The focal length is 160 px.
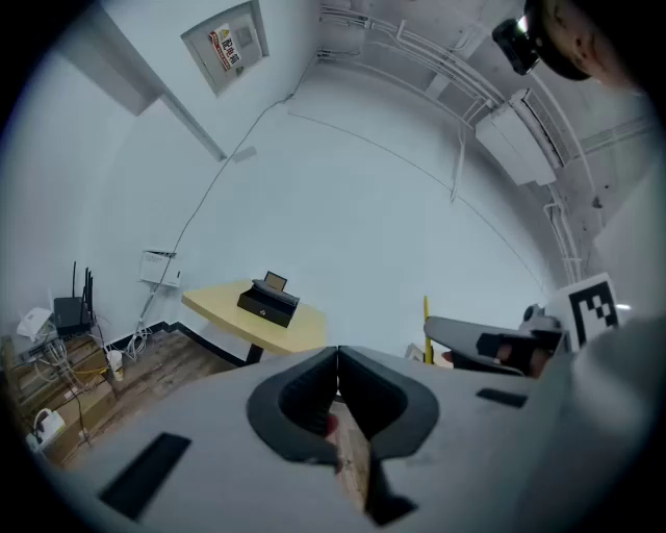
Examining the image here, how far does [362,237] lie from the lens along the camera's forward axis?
1.087 metres

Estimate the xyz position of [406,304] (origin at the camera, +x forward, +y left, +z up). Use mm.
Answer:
(1129, -555, -294)

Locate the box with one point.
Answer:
[266, 301]

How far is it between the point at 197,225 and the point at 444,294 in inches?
81.82

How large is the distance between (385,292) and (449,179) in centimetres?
120.7

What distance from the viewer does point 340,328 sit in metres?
1.085

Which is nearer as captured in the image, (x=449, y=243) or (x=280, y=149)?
(x=280, y=149)

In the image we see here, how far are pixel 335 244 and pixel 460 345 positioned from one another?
0.992 metres

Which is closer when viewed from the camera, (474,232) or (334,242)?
(334,242)

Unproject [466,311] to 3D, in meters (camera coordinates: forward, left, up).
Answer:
(1.194, -1.250, -0.429)

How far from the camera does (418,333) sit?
1.147 m

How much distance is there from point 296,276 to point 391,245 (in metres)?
0.721

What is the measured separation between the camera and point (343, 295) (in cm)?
108.3

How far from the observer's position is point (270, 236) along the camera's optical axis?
1.029 metres

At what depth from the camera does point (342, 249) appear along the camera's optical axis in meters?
1.076

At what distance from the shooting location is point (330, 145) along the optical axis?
41.47 inches

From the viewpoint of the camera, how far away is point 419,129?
112.3cm

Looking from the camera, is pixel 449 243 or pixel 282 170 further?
pixel 449 243
